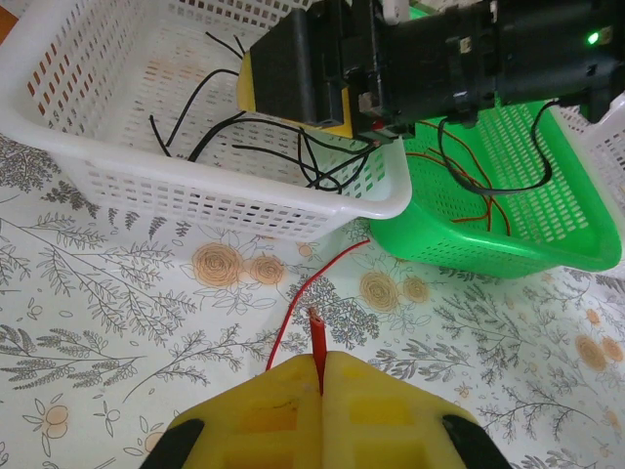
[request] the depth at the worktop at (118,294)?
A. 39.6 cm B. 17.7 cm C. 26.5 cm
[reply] C. 26.5 cm
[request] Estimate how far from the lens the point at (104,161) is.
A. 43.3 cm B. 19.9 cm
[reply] B. 19.9 cm
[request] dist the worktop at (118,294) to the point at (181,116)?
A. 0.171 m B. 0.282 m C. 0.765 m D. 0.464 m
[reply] A. 0.171 m
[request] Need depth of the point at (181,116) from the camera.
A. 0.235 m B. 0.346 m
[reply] B. 0.346 m
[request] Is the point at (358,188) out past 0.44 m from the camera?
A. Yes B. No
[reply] B. No
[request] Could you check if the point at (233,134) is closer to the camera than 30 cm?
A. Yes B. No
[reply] B. No
